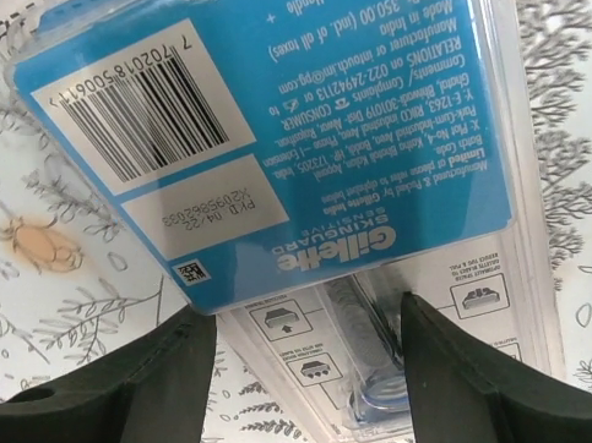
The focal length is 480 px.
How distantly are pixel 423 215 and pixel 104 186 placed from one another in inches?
2.65

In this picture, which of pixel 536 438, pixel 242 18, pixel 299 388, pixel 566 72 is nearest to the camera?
pixel 536 438

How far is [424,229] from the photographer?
105 mm

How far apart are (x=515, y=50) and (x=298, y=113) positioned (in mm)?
51

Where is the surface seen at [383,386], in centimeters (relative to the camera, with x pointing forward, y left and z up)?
(16.9, -3.1, -5.9)

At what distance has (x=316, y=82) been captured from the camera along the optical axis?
0.283 feet

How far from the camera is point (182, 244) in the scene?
0.110 metres

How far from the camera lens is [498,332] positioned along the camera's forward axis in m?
0.156

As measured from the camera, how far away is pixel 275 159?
3.77 inches

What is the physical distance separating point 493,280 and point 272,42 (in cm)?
10.0

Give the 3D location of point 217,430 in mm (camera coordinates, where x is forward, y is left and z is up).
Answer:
(197, 33, -87)

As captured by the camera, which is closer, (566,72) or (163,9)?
(163,9)

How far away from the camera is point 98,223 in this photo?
13.4 cm

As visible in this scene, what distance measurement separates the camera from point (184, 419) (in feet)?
0.344

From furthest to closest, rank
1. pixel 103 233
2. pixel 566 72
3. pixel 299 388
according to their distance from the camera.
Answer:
pixel 299 388 → pixel 103 233 → pixel 566 72

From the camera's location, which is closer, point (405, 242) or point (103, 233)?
point (405, 242)

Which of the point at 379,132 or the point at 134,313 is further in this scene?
the point at 134,313

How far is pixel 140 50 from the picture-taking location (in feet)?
0.277

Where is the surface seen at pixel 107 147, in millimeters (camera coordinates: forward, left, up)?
(96, 37, 14)

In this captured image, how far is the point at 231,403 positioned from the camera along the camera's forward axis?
184 mm

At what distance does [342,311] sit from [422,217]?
0.185 feet

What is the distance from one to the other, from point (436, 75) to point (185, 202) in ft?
0.183
